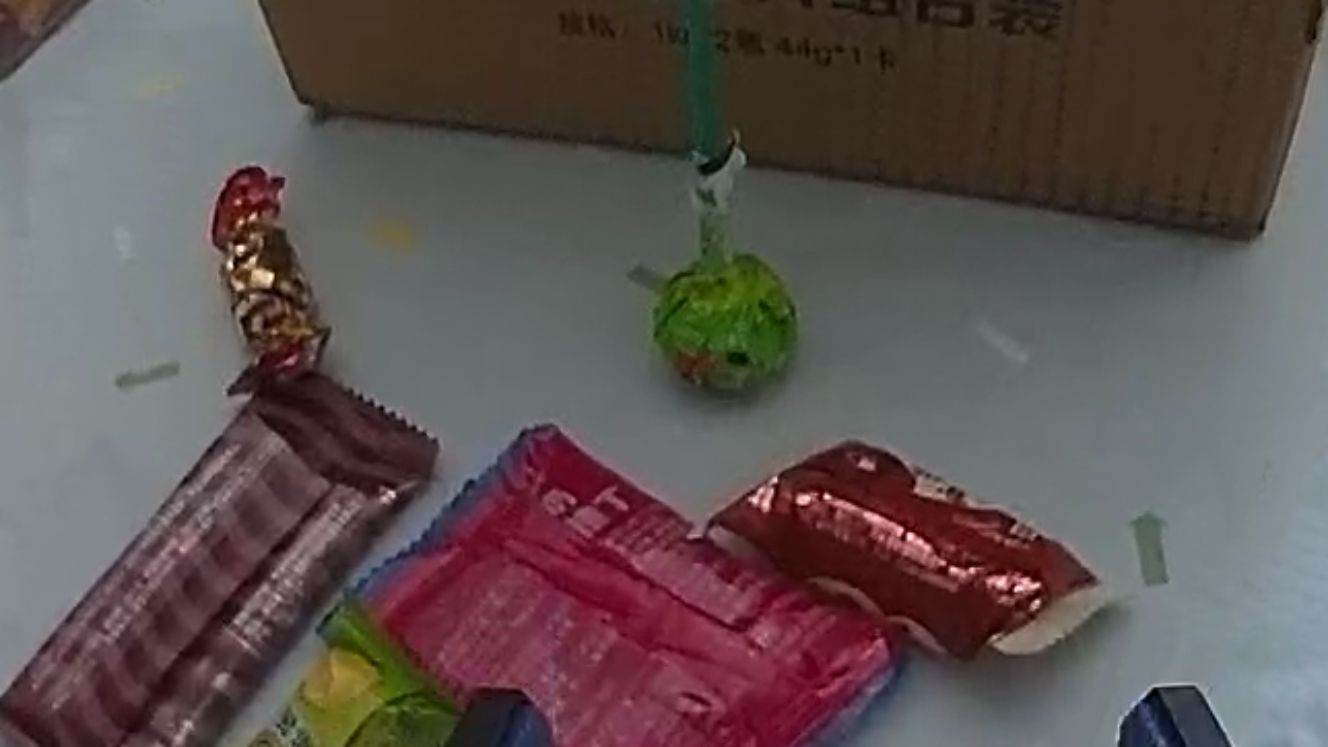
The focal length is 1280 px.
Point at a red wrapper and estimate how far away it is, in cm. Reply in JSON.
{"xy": [922, 551], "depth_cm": 18.9}
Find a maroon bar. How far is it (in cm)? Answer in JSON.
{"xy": [211, 613], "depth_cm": 20.0}
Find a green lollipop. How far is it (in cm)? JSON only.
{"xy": [731, 325], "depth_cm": 22.2}
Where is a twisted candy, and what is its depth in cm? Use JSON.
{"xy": [273, 283], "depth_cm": 23.8}
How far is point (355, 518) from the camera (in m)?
0.214
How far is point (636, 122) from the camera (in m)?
0.273
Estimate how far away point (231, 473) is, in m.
0.219
